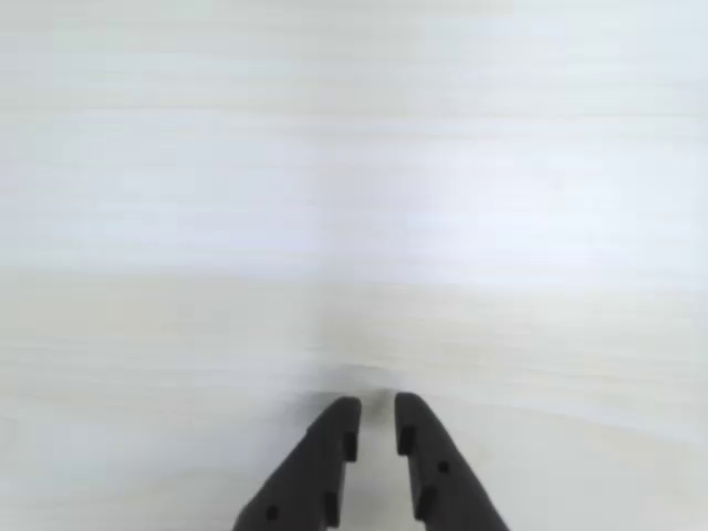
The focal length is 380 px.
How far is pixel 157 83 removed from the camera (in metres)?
0.14

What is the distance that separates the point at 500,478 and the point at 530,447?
0.049ft

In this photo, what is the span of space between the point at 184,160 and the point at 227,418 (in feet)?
0.31

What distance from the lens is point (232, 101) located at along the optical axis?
0.14 metres

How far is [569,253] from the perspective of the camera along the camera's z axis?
0.426ft

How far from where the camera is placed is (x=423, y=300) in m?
0.13

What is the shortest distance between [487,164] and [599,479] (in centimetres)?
11.4

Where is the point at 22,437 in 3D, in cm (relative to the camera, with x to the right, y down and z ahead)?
(-11.5, 5.6, 14.6)

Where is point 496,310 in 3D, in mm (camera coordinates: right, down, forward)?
(59, 7, 132)

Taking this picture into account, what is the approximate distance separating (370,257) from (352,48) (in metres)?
0.07

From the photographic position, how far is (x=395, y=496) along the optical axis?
136 mm

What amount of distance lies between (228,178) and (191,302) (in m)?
0.05

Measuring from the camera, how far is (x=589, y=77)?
128mm

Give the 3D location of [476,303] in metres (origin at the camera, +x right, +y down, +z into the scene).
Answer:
(0.053, 0.005, 0.132)

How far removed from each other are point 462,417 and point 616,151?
0.10 meters

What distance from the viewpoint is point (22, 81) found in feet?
0.47

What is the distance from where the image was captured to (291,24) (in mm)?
133

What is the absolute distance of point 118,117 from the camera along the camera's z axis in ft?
0.45
